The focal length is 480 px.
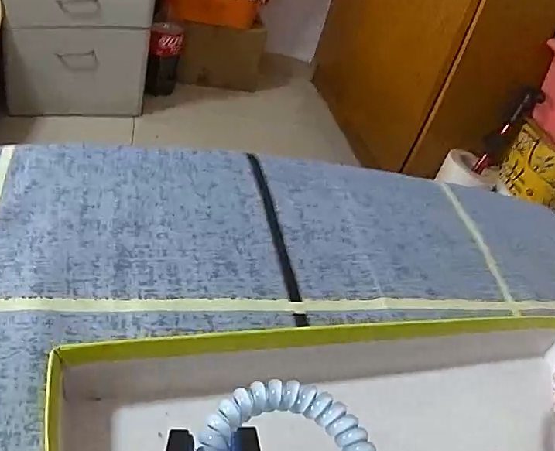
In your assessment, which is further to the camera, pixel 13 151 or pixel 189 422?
pixel 13 151

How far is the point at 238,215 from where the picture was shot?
26.3 centimetres

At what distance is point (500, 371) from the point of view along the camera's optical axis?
0.758 ft

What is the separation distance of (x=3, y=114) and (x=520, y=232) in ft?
4.175

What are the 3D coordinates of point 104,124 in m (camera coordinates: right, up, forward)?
(-0.455, 0.288, 1.220)

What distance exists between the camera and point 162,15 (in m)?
1.304

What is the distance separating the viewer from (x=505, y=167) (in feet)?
3.519

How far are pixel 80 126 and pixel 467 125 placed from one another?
3.198 ft

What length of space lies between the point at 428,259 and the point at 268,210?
0.102 meters

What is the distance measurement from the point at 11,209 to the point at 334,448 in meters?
0.197

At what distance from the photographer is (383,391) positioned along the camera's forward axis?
0.658 feet

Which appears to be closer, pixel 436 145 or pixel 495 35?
pixel 495 35

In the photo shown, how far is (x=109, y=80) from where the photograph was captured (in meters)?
1.186

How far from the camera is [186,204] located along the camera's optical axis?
0.850 ft

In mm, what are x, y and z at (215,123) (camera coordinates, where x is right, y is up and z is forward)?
(-172, 301, 1362)

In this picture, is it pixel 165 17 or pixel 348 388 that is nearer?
pixel 348 388

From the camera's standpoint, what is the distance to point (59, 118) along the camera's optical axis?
3.904 ft

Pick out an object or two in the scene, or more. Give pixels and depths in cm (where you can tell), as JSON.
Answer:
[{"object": "cloth-covered table", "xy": [101, 229], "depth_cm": 22.9}, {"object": "light blue coil bracelet", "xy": [325, 407]}]
